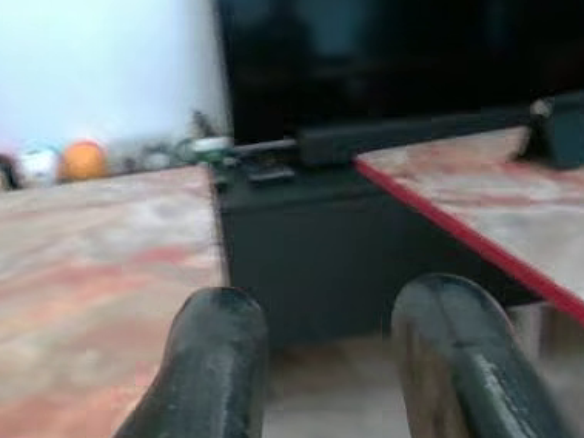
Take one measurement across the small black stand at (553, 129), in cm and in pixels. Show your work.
Physical size ≈ 7.9 cm
Edge pixels: (547, 99), (561, 169)
Size in the image = √((561 - 547)² + (169 - 99)²) = 71 px
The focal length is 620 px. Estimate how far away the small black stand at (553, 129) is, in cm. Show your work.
Distance = focal length · physical size / size in the image = 620 · 7.9 / 71 = 69.0 cm
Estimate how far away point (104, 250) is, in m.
0.611
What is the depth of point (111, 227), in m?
0.678
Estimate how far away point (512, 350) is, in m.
0.076
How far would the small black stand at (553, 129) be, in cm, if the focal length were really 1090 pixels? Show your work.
Distance = focal length · physical size / size in the image = 1090 · 7.9 / 71 = 121.3 cm
